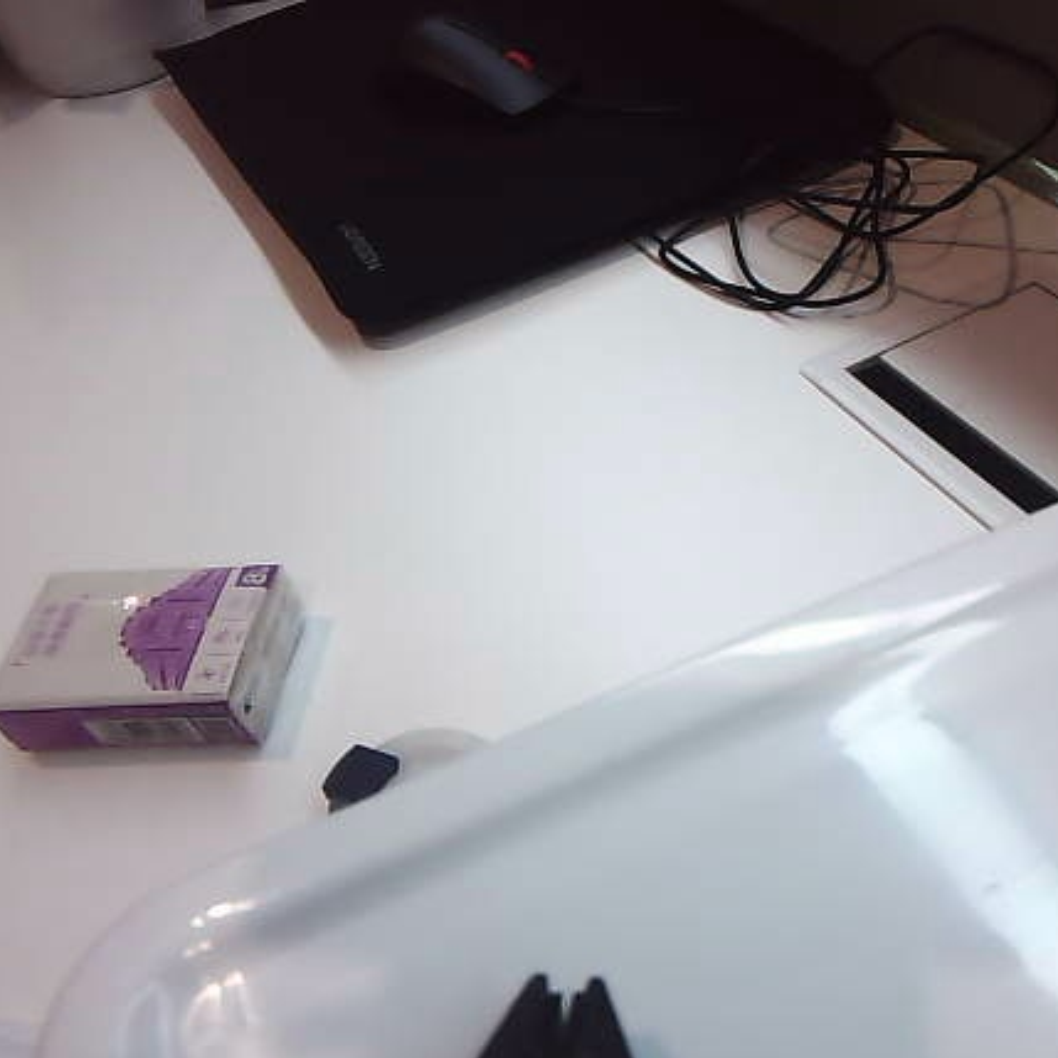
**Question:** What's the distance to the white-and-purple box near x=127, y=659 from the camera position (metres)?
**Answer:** About 0.329 m

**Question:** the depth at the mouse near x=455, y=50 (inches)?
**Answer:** About 22.2 in

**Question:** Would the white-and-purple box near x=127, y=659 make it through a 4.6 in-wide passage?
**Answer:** Yep

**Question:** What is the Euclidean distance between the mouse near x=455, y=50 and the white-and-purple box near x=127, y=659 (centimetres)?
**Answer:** About 37.6 cm

